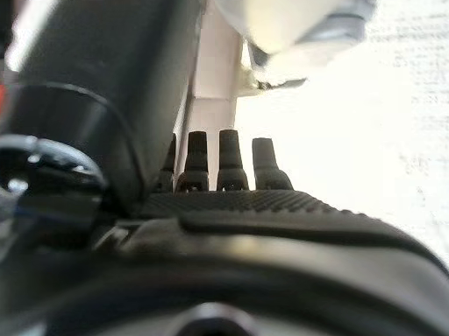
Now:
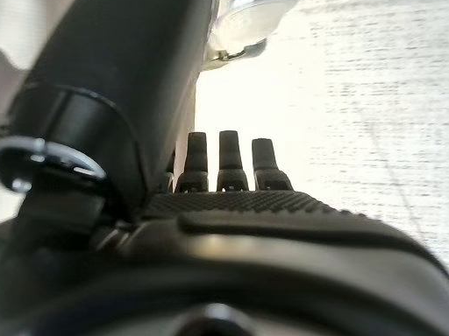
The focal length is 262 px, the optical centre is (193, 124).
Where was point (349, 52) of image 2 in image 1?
[396, 84]
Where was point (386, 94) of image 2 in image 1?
[436, 129]
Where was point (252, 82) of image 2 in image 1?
[290, 111]
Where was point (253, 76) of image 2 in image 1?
[292, 105]
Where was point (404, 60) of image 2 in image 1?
out of view
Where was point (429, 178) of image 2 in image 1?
out of view
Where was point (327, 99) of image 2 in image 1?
[372, 131]
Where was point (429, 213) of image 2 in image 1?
out of view
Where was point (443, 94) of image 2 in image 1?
out of view
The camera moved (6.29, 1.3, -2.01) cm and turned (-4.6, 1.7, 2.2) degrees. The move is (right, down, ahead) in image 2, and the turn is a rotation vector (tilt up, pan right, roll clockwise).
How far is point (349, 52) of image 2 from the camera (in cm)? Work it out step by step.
Same point in image 1: (396, 84)
Lens distortion: small
Corrected for the turn = (396, 84) rotated by (4.6, -1.7, -2.2) degrees = (385, 56)
Shift in x = 385 − 349 = 36 px
Pixels from centre = 385 − 193 = 192 px
Depth = (focal length × move right − pixels from centre × move ahead) / shift = (262 × 6.29 − 192 × (-2.01)) / 36 = (1647.98 − (-385.92)) / 36 = 2033.9 / 36 = 56.5 cm
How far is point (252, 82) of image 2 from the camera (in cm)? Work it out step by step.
Same point in image 1: (290, 111)
Lens distortion: small
Corrected for the turn = (290, 111) rotated by (4.6, -1.7, -2.2) degrees = (281, 86)
Shift in x = 281 − 252 = 29 px
Pixels from centre = 281 − 193 = 88 px
Depth = (focal length × move right − pixels from centre × move ahead) / shift = (262 × 6.29 − 88 × (-2.01)) / 29 = (1647.98 − (-176.88)) / 29 = 1824.86 / 29 = 62.9 cm
